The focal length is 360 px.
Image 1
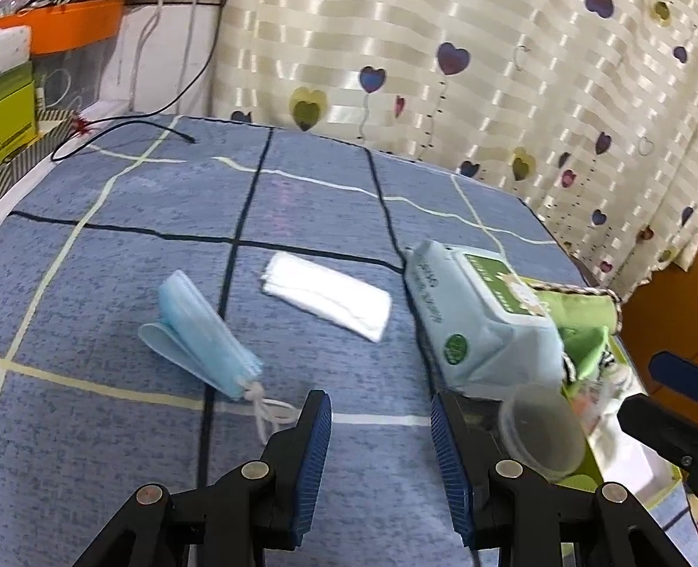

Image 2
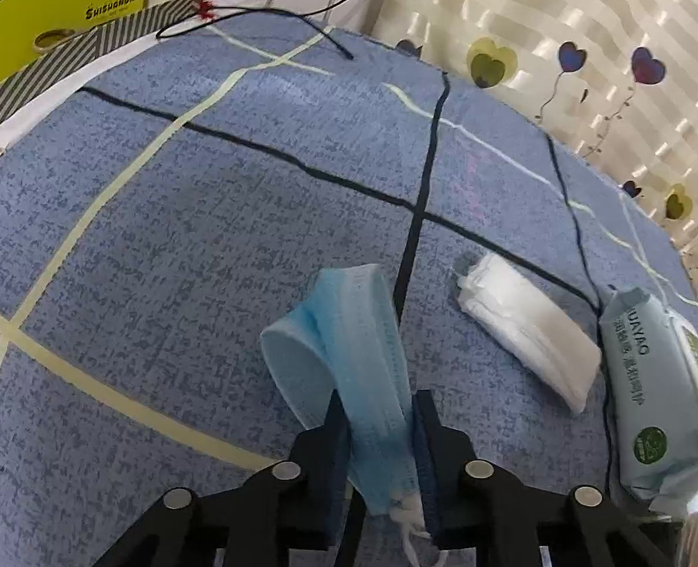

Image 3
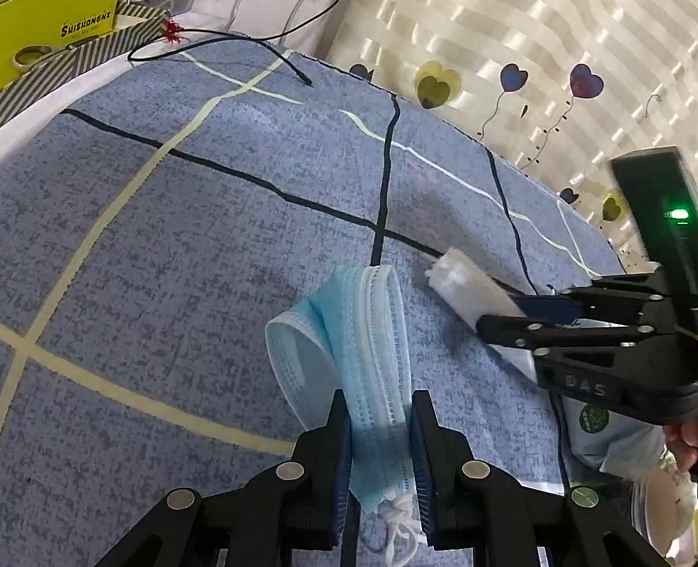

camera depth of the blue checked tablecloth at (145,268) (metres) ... 0.162
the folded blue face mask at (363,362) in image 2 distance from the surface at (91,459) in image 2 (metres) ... 0.107
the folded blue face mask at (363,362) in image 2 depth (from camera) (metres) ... 0.099
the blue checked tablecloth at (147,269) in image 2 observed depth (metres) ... 0.142
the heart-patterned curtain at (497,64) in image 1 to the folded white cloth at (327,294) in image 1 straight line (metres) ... 0.565
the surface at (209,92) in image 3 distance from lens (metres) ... 0.276
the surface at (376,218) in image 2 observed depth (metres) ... 0.201
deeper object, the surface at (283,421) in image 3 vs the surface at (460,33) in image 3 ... surface at (460,33) in image 3
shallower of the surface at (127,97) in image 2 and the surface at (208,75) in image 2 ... surface at (127,97) in image 2
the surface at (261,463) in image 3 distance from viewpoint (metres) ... 0.133
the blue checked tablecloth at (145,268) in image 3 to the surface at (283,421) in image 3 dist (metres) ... 0.102
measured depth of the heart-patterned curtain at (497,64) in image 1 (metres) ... 0.533
